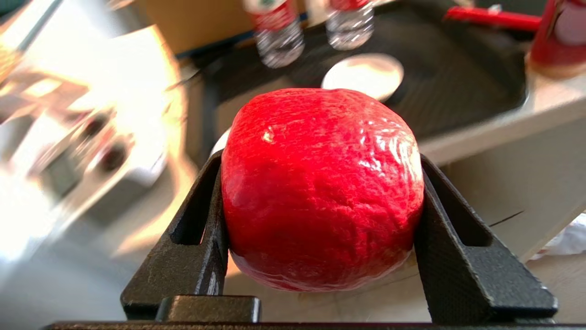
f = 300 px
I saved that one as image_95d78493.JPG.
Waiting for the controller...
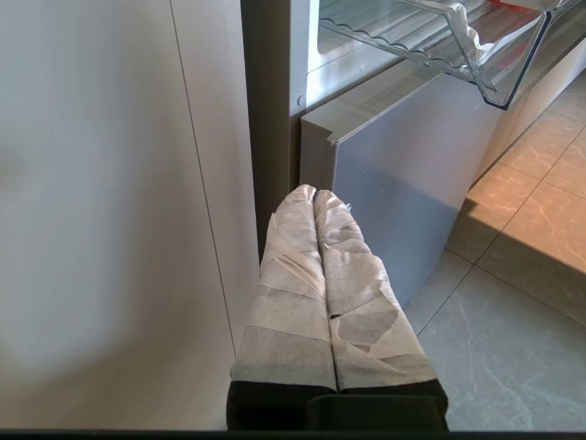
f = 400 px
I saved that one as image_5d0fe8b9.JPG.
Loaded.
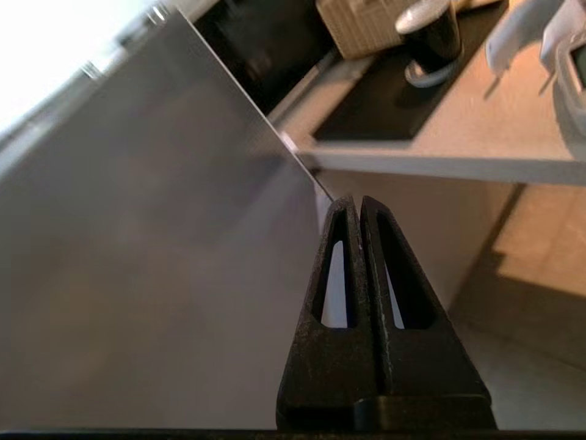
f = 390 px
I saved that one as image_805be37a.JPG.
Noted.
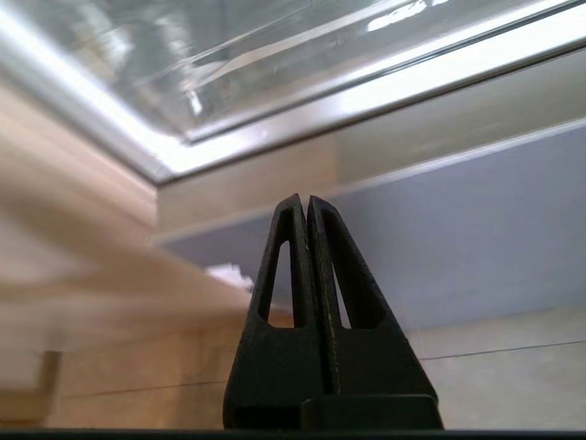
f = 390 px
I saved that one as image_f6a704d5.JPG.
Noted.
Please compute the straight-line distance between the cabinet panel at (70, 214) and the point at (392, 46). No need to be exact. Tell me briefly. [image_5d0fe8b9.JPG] ~14 inches
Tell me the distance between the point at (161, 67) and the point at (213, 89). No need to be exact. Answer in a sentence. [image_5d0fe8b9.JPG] I get 2 inches.
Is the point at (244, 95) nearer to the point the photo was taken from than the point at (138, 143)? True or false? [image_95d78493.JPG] false
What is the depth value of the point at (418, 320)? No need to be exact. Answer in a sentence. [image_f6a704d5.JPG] That's 36 inches.
